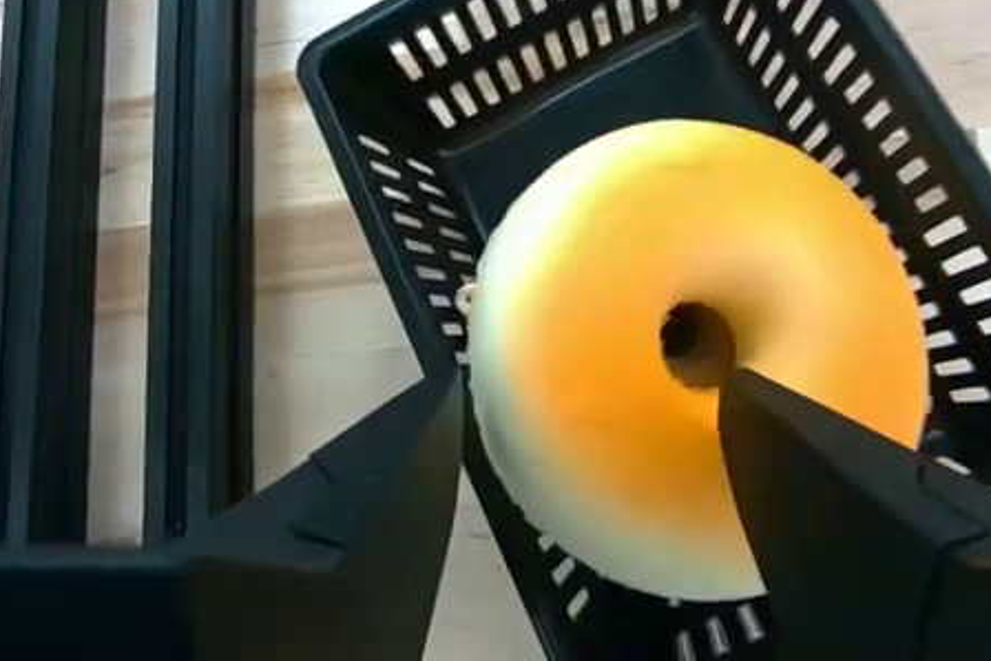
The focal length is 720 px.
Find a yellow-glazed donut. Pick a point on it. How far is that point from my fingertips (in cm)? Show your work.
Where the fingertips would meet: at (597, 394), depth ≈ 11.0 cm
Yellow-glazed donut: at (589, 308), depth ≈ 11.3 cm
Forward = object depth - fingertip depth = 11.3 - 11.0 = 0.3 cm
Right of the fingertips ≈ -0.1 cm
Down from the fingertips ≈ -1.3 cm
Distance = sqrt(forward^2 + right^2 + down^2) = sqrt(0.3^2 + (-0.1)^2 + (-1.3)^2) = 1.3 cm
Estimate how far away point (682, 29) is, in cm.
19.1
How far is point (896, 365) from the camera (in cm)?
11.7
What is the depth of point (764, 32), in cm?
18.2
